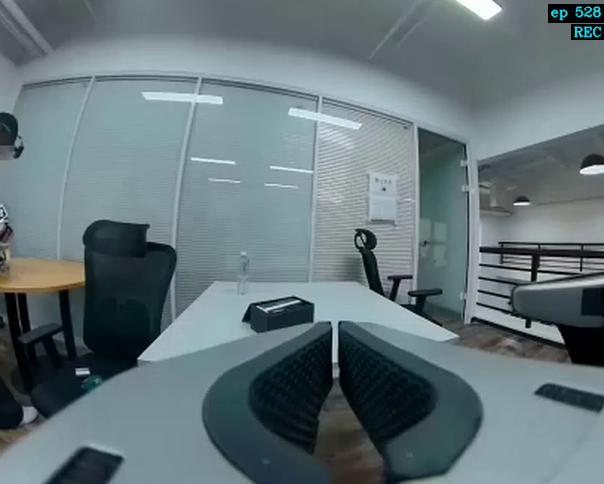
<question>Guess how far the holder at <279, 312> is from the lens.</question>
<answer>Roughly 2.5 feet.</answer>
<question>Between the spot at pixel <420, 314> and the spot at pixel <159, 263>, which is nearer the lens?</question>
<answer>The spot at pixel <159, 263>.</answer>
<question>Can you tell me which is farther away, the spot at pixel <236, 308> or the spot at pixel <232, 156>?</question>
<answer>The spot at pixel <232, 156>.</answer>
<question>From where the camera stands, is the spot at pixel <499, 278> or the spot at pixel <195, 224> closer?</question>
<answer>The spot at pixel <195, 224>.</answer>
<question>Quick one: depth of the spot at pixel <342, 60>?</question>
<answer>Roughly 6.1 feet.</answer>
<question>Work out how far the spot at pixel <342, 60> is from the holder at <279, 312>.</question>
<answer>Roughly 8.1 feet.</answer>
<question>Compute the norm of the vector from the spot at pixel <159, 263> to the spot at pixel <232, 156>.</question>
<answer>Roughly 3.6 feet.</answer>
